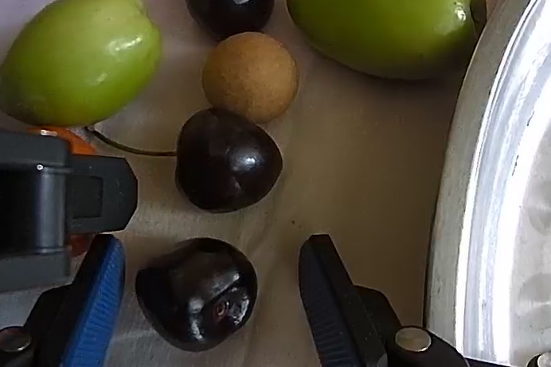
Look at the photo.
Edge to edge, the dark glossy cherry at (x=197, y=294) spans 2.9 cm.
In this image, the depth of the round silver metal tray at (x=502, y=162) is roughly 11.1 cm.
